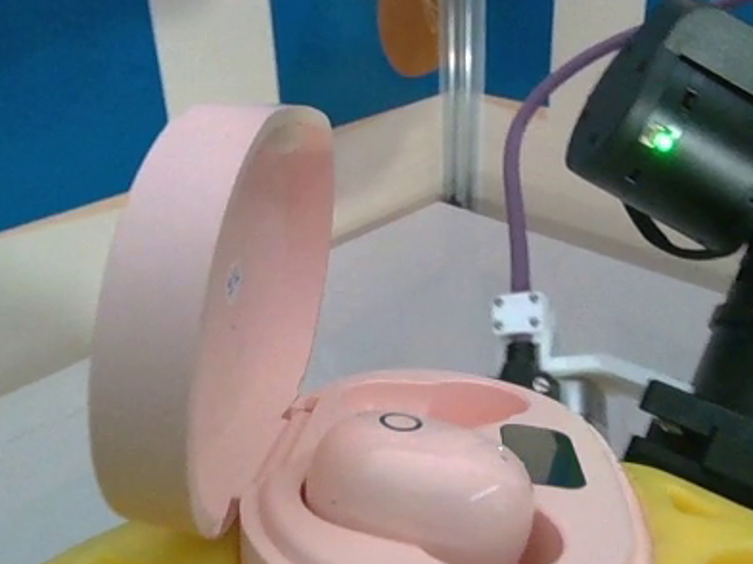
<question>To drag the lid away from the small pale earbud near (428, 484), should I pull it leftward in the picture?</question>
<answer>Yes.</answer>
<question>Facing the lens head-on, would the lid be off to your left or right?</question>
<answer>Right.</answer>
